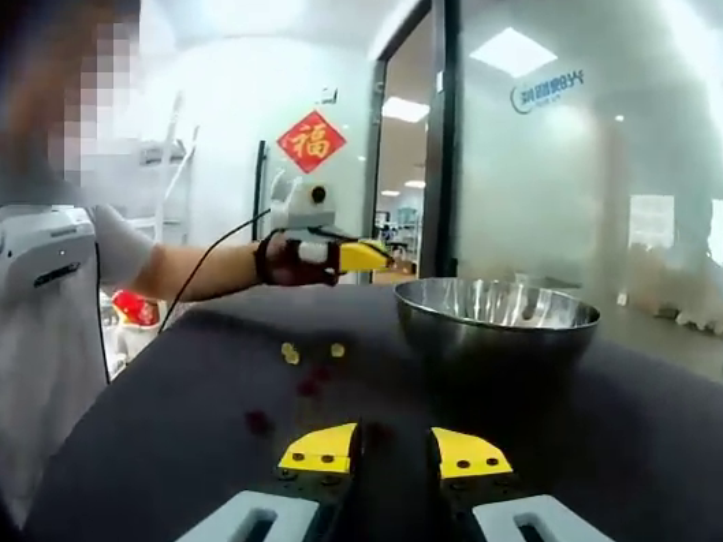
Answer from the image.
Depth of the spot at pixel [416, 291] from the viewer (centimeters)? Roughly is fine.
30
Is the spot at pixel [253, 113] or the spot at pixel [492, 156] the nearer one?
spot at pixel [492, 156]
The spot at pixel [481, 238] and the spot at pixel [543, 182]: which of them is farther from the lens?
spot at pixel [481, 238]
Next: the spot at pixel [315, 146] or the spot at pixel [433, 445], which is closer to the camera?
spot at pixel [433, 445]
